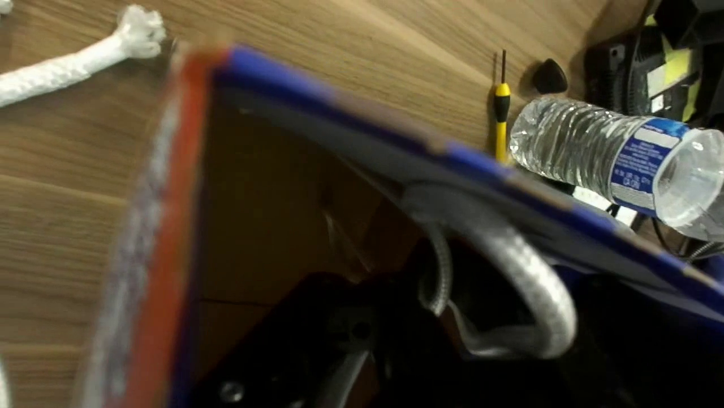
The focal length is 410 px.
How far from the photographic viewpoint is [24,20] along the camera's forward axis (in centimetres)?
20.2

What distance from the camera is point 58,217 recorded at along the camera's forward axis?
0.779ft

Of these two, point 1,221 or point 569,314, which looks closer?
point 569,314

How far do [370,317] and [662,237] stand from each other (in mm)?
476

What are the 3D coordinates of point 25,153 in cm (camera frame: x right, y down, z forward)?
(-18.0, -2.8, 22.1)

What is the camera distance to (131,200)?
0.251 metres

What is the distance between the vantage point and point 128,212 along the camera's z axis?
252mm

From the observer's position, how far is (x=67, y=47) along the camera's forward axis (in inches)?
8.34

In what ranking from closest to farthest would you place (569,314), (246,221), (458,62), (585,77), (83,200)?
(569,314)
(83,200)
(246,221)
(458,62)
(585,77)

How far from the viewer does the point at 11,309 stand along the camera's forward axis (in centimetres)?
24.6

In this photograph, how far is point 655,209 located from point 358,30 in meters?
0.219

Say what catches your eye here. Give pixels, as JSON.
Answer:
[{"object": "white rope", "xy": [537, 284]}]

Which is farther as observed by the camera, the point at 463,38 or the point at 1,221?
the point at 463,38

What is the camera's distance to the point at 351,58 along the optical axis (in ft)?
0.898

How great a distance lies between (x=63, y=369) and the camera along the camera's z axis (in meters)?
0.272

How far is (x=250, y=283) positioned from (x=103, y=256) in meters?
0.094

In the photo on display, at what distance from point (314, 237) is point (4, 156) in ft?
0.597

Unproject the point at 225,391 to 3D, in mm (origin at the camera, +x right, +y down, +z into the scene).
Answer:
(-28, 37, 83)
